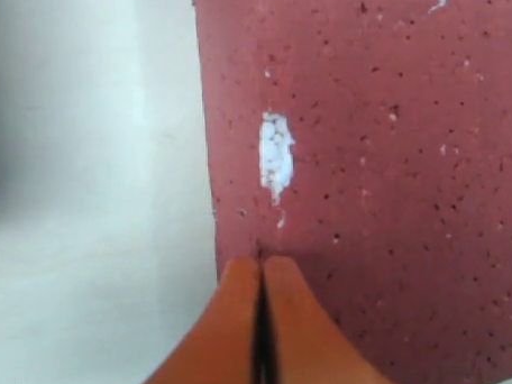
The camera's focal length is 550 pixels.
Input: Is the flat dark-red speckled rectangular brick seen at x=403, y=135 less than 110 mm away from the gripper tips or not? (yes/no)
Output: yes
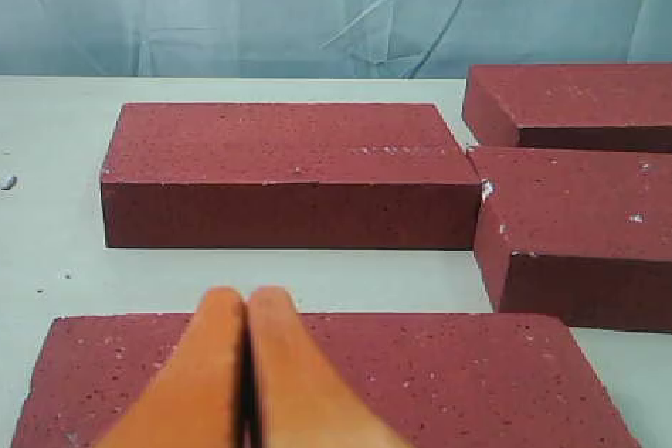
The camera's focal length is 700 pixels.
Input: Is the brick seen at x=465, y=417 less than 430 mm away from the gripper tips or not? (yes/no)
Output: yes
